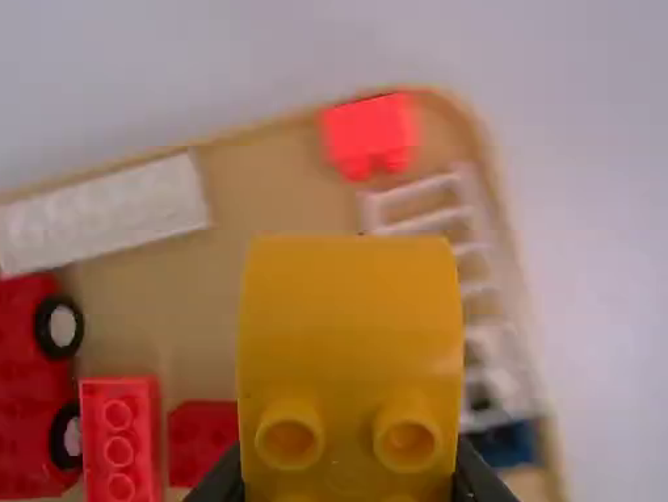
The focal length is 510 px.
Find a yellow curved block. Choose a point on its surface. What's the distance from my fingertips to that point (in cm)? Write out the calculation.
Where the fingertips would meet: at (348, 463), depth ≈ 9.5 cm
Yellow curved block: at (351, 367), depth ≈ 7.7 cm
Ahead = object depth - fingertip depth = 7.7 - 9.5 = -1.8 cm
Right of the fingertips ≈ 0.0 cm
Down from the fingertips ≈ -2.1 cm
Total distance = √(ahead² + right² + down²) = √((-1.8)² + 0.0² + (-2.1)²) = 2.8 cm
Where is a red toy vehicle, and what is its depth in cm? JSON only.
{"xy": [0, 341], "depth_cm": 20.7}
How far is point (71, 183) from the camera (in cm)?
22.1
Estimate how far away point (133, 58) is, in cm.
22.8
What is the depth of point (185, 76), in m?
0.226
